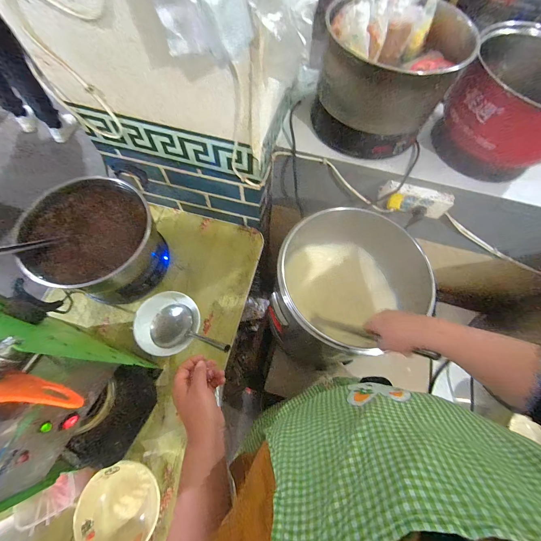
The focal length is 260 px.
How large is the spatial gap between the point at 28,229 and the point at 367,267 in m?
0.890

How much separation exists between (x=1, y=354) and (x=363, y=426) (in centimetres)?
36.0

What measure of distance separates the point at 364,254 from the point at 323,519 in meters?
0.698

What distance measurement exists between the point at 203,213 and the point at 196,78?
0.442 m

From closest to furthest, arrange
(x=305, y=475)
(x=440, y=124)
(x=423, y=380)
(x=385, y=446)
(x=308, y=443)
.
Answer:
(x=385, y=446), (x=305, y=475), (x=308, y=443), (x=440, y=124), (x=423, y=380)

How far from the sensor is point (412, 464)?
0.628 ft

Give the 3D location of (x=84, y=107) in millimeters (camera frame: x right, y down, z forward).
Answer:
(-408, -357, 560)

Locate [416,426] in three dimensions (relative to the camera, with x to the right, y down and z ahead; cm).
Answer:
(13.8, 14.8, 24.3)

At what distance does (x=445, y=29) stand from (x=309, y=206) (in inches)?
19.07

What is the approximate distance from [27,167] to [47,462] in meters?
2.515

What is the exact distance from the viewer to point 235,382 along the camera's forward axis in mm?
1299

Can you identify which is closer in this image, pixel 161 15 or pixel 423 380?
pixel 161 15

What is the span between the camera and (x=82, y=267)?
563mm

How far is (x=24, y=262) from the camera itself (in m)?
0.551

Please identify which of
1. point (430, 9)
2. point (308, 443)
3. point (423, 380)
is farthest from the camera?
point (423, 380)

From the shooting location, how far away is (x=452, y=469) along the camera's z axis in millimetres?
192

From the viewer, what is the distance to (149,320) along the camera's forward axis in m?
0.668

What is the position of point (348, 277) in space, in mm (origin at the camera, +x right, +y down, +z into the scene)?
(253, 24, 835)

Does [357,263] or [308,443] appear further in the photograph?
[357,263]

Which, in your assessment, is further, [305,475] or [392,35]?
[392,35]

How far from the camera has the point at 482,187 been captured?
2.217 feet

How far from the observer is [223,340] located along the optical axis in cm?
70.2

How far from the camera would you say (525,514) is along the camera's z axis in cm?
16.2
